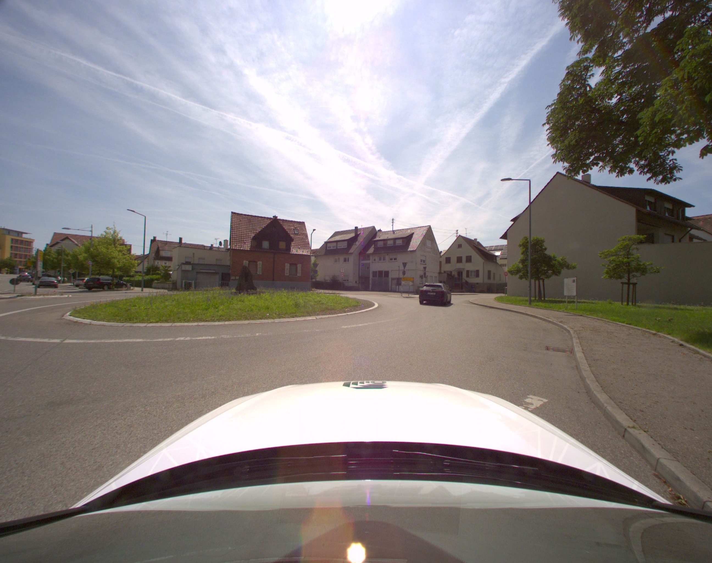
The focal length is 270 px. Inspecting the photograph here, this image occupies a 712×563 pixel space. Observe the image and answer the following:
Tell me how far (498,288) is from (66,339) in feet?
174

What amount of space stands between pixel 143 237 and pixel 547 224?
4109 cm

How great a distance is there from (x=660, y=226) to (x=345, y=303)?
26731 millimetres

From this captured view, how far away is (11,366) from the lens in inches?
181

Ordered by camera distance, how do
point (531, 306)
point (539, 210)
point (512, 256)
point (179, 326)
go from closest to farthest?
point (179, 326)
point (531, 306)
point (539, 210)
point (512, 256)

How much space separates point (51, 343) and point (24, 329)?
3141 mm

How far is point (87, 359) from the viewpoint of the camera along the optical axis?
5.02m

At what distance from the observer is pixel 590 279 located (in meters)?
22.0

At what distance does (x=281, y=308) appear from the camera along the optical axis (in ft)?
36.5

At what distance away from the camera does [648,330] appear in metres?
7.99

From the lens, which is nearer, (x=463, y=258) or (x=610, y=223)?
(x=610, y=223)

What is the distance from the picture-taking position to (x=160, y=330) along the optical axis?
759cm

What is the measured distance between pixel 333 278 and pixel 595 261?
35.2 m

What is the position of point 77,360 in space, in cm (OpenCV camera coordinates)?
(-529, 149, 496)

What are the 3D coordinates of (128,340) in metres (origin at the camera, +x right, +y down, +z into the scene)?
(-5.68, 1.46, 6.51)

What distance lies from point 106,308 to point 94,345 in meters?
7.50

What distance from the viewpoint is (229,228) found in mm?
35096

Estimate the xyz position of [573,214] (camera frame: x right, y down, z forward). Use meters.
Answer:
(18.53, -5.61, 23.17)

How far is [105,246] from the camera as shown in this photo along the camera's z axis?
30.0 meters

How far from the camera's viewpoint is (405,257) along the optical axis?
135 feet

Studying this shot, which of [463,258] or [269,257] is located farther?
[463,258]

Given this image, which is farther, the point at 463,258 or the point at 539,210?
the point at 463,258

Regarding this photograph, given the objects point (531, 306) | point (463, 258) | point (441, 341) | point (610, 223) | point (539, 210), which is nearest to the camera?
point (441, 341)
